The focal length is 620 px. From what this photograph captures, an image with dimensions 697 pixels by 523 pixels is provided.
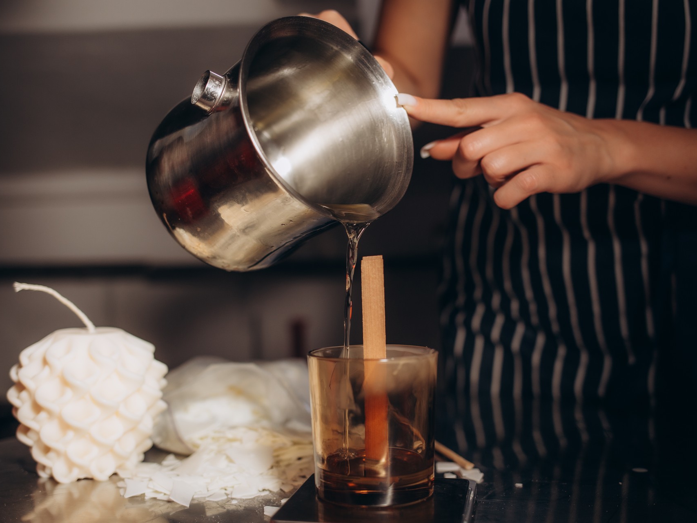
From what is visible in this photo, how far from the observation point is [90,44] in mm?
2054

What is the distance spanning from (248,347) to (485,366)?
41.2 inches

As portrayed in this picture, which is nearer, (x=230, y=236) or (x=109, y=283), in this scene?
(x=230, y=236)

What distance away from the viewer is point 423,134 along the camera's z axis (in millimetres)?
1977

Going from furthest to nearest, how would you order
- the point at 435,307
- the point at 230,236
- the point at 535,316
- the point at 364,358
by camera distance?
the point at 435,307 > the point at 535,316 > the point at 230,236 > the point at 364,358

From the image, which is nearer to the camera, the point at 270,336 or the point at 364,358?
the point at 364,358

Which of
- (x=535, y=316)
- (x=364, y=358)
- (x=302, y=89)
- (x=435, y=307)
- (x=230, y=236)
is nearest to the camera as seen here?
(x=364, y=358)

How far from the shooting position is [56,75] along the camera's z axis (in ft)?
6.74

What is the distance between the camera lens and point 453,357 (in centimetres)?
124

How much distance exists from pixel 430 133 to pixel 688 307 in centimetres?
108

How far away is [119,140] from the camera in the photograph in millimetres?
2048

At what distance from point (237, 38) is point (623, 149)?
1.53 m

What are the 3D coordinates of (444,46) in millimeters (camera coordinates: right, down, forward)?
(182, -409, 1190)

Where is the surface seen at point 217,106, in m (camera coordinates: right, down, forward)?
(-0.12, -0.15, 0.59)

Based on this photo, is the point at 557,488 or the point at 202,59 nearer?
the point at 557,488

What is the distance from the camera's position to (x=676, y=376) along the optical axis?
1.09m

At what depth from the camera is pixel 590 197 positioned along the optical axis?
1072 mm

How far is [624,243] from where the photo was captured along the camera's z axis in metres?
1.09

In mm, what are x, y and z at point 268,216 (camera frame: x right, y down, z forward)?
(-78, -43, 600)

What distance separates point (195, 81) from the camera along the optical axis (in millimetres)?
2008

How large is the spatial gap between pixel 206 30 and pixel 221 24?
5cm

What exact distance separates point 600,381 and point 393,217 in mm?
945

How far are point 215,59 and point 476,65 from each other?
112 centimetres
